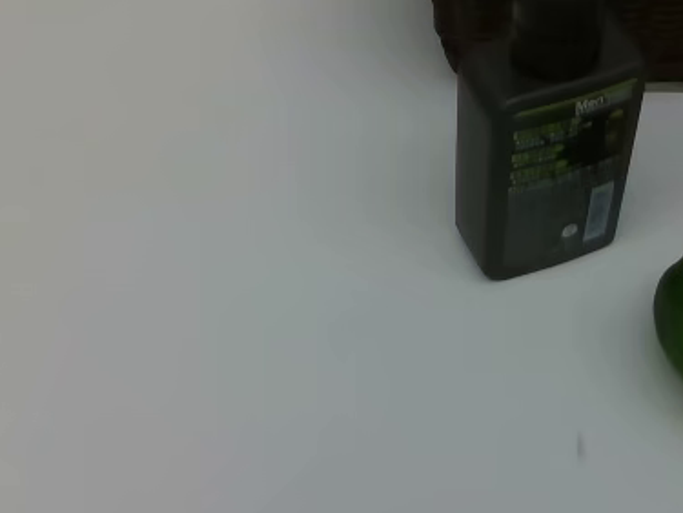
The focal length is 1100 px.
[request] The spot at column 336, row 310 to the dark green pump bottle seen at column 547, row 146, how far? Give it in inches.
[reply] ~3.9 in
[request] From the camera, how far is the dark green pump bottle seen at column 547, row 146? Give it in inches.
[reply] ~13.6 in
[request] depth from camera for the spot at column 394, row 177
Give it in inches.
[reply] ~17.3 in
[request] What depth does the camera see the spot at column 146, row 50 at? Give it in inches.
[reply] ~19.9 in
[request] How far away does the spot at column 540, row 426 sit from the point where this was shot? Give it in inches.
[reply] ~14.0 in
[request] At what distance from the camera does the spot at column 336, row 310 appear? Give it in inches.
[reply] ~15.6 in
